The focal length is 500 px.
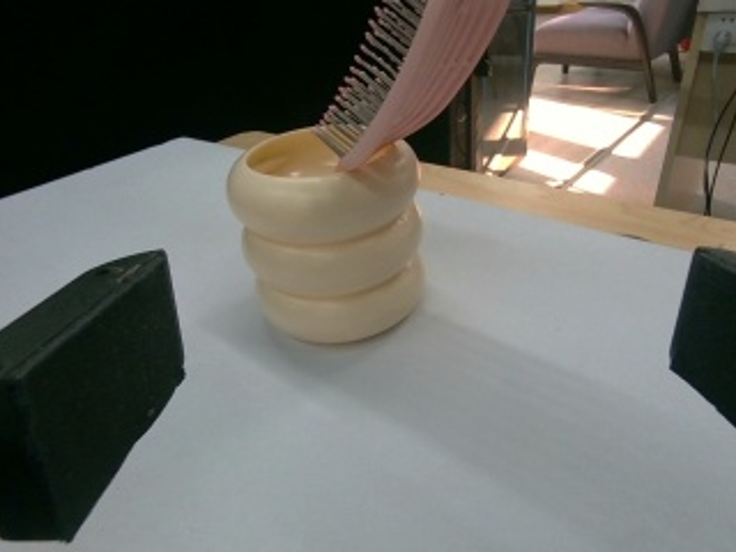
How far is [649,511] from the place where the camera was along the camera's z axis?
18.3 centimetres

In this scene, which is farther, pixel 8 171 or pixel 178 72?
pixel 178 72

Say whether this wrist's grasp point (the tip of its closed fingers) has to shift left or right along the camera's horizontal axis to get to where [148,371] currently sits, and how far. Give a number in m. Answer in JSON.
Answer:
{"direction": "left", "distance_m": 0.049}

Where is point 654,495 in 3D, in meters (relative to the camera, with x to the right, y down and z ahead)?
(0.112, 0.086, 0.188)

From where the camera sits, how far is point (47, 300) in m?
0.07

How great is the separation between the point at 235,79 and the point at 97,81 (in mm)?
324

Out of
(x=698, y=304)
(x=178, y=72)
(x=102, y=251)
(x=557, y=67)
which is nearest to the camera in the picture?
(x=698, y=304)

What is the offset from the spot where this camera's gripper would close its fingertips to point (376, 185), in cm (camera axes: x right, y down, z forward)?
(-1.0, -5.0, 12.6)

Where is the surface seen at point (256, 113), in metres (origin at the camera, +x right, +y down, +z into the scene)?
(-0.301, -0.442, 1.374)

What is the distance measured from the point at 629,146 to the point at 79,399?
267.5 centimetres

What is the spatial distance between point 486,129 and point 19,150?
160.6 centimetres

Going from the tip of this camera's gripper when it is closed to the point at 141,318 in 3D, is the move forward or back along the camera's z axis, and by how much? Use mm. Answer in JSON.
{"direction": "back", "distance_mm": 32}

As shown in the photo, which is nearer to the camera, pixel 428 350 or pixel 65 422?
pixel 65 422

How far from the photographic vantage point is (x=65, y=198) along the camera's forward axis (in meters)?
0.52

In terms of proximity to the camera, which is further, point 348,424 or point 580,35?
point 580,35

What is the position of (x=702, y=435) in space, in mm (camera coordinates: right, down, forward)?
(144, 69, 207)

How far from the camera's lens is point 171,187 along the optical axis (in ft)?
1.69

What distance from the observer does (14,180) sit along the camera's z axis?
42.87 inches

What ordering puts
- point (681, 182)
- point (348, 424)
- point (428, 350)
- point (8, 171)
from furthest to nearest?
point (681, 182) → point (8, 171) → point (428, 350) → point (348, 424)

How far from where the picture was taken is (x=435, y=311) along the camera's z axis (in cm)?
30.1

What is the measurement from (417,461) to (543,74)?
399.7cm

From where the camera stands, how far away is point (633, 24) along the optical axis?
276.8 centimetres

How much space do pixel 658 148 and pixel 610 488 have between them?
251.5 cm

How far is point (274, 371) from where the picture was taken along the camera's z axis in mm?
272

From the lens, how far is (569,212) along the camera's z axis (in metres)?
0.42

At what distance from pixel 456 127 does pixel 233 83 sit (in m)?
0.69

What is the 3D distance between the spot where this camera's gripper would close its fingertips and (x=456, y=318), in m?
0.19
